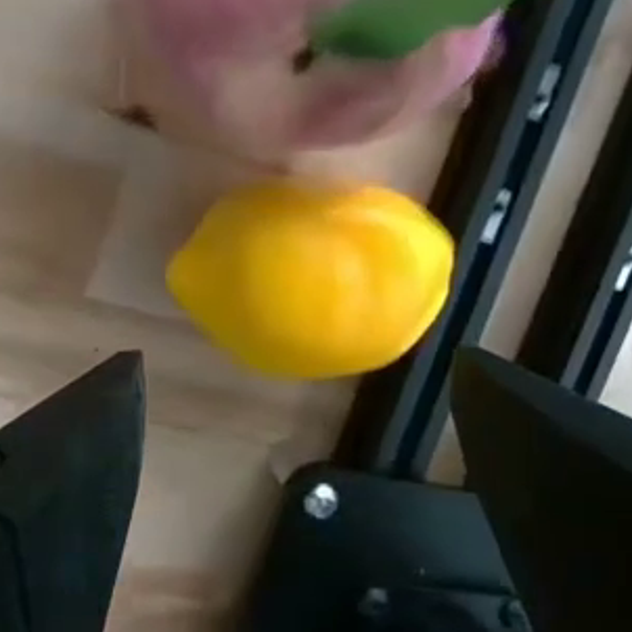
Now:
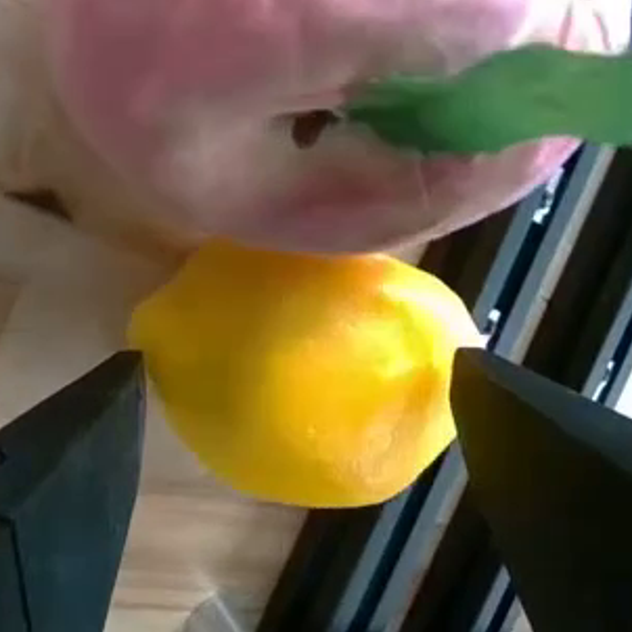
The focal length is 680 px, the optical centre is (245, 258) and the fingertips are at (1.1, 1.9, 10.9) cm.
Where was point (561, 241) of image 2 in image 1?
[563, 134]
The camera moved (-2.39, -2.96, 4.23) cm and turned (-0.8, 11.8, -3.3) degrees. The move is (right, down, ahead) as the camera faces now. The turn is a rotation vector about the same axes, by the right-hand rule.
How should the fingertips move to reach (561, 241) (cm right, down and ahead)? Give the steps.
Match in image 1: (563, 134)
Lens distortion: small
Without the rotation = (563, 134) rotated by (0.8, -11.8, 3.3) degrees = (412, 147)
Disparity in x = 412 - 561 = -149 px
Pixels from centre = 412 - 245 = 167 px
Depth = (focal length * move right - pixels from centre * move ahead) / disparity = (680 * (-2.39) - 167 * 4.23) / (-149) = (-1625.2 - 706.41) / (-149) = -2331.61 / (-149) = 15.6 cm
Right of the camera = (x - centre x) * depth / focal length = (561 - 245) * 15.6 / 680 = 7.2 cm
Down from the camera = (y - centre y) * depth / focal length = (241 - 258) * 15.6 / 680 = -0.4 cm
From the fingertips = (right, down, depth) - fingertips = (7.2, -0.4, 15.6) - (1.1, 1.9, 10.9) = (6.1, -2.3, 4.7) cm
Between the fingers? no
